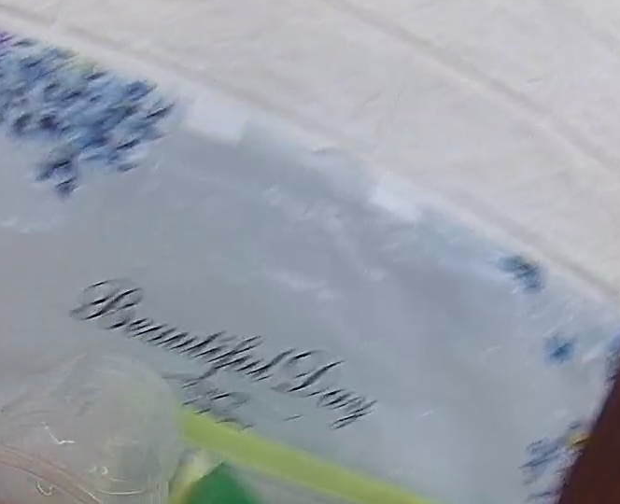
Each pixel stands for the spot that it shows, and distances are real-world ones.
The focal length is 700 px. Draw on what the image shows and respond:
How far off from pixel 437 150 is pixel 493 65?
2.68 inches

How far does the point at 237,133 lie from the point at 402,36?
0.121 metres

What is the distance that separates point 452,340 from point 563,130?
157 mm

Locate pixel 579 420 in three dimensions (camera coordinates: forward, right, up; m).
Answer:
(0.422, 0.181, -0.101)

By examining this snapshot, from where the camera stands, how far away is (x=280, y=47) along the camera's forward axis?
1.278ft

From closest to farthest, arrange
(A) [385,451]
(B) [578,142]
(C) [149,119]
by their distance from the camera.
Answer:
(C) [149,119] → (A) [385,451] → (B) [578,142]

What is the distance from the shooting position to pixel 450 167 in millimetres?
414

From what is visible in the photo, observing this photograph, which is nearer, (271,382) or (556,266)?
(271,382)

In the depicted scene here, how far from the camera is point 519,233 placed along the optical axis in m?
0.427

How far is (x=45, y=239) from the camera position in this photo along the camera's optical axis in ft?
1.150

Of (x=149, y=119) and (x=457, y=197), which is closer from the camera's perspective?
(x=149, y=119)

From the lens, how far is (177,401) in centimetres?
37.3

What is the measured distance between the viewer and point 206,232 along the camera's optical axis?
0.366m

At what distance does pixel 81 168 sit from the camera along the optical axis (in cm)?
35.1

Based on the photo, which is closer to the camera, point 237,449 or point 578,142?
point 237,449

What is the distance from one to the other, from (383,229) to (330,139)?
0.061 m

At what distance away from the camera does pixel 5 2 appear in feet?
1.175

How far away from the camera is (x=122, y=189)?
0.356 meters

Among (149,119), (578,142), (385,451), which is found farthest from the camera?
(578,142)

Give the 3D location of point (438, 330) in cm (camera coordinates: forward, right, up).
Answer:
(39.6, 7.5, -4.3)

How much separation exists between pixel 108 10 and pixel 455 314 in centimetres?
26.2

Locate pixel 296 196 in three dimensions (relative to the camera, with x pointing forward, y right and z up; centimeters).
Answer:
(37.5, -0.7, 3.0)

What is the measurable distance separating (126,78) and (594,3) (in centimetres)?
30.9
